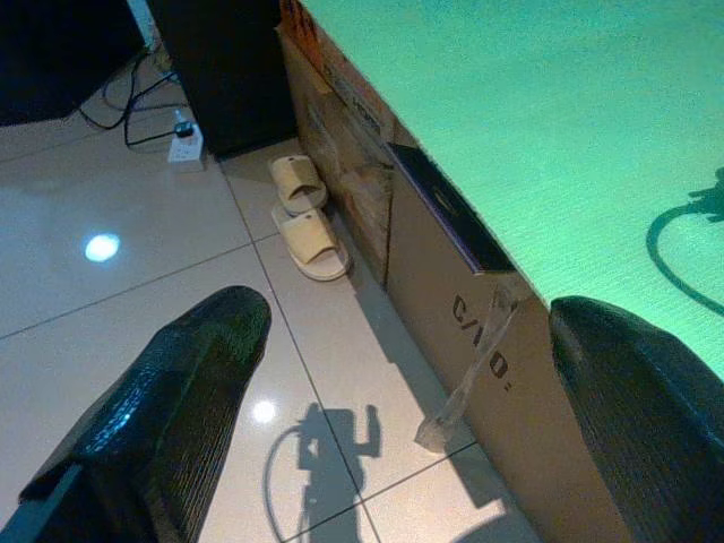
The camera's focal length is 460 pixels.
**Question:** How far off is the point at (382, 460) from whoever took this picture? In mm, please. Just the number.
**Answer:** 734

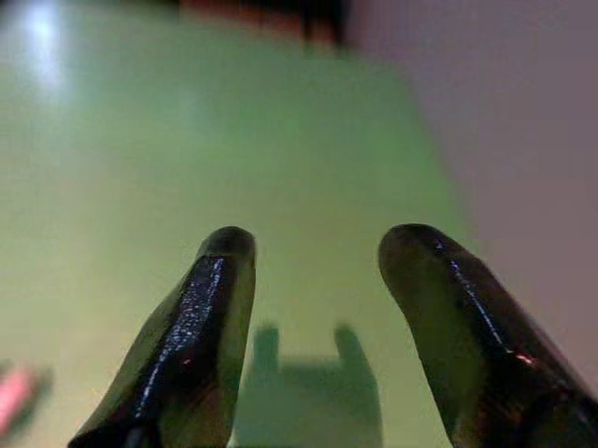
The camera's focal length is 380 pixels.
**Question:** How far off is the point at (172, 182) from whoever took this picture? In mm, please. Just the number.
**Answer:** 277

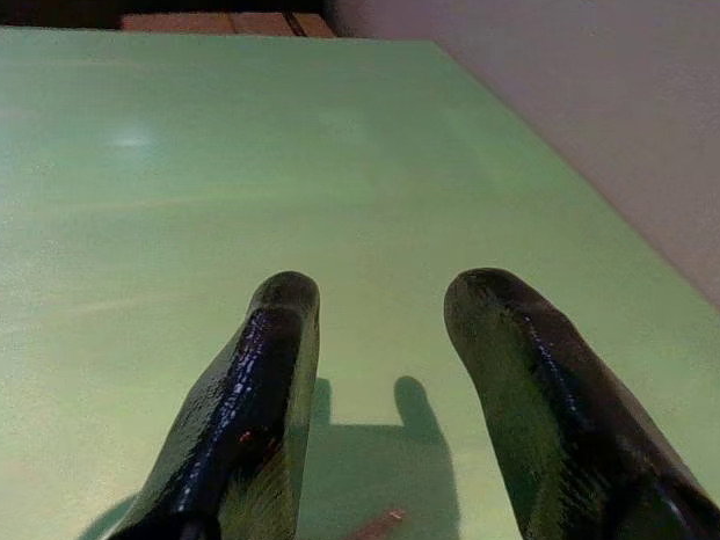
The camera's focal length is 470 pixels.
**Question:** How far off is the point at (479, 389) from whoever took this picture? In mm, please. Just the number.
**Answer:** 92

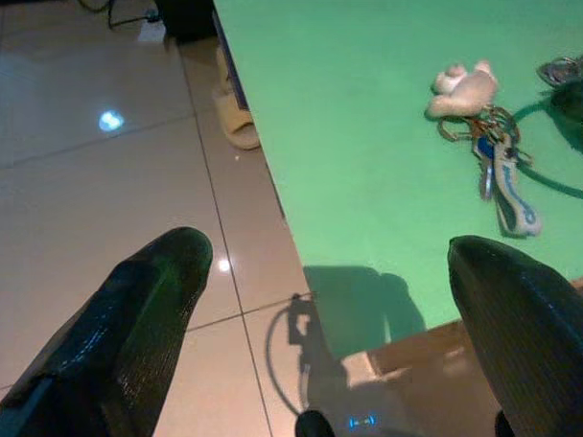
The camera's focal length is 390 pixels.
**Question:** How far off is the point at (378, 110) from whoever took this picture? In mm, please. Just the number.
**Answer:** 270

